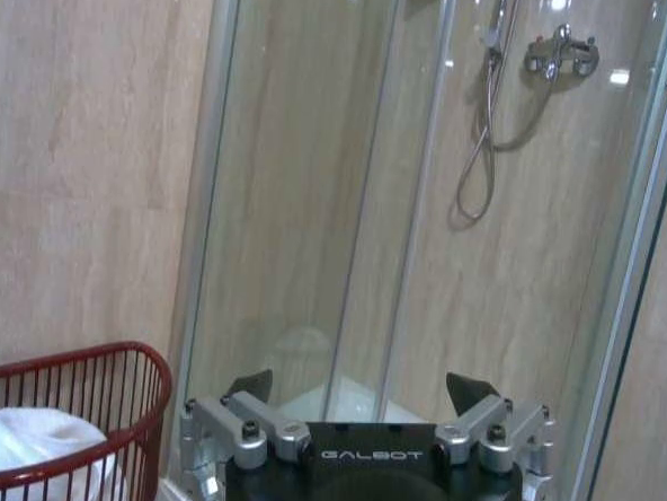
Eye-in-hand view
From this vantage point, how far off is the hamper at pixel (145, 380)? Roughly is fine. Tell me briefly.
The hamper at pixel (145, 380) appears at a camera distance of 29 in.
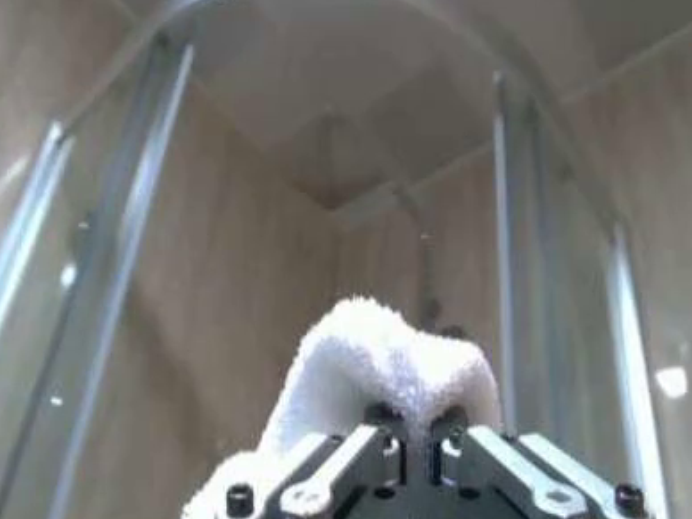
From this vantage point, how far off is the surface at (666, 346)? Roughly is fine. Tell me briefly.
The surface at (666, 346) appears at a camera distance of 40 in.
